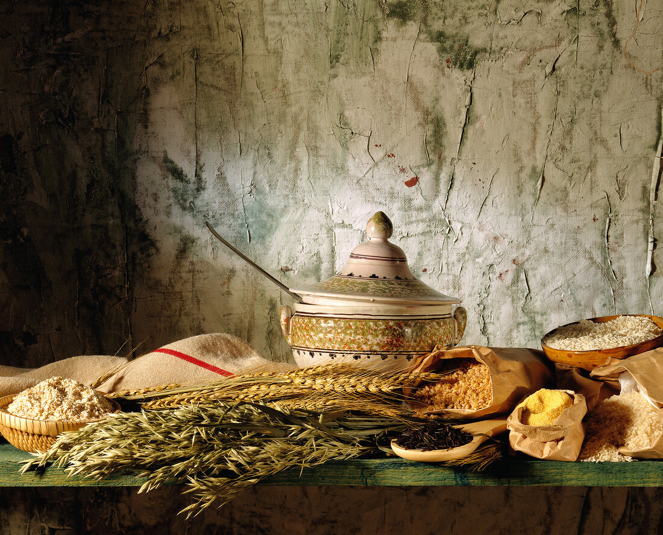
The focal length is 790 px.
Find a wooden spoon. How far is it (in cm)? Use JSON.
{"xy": [456, 451], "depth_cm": 102.9}
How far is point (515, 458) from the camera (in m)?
1.08
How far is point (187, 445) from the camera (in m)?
1.03
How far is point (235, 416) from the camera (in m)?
1.05
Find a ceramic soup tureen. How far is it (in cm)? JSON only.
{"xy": [372, 310], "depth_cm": 125.5}
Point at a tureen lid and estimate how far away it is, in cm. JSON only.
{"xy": [376, 274], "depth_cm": 132.9}
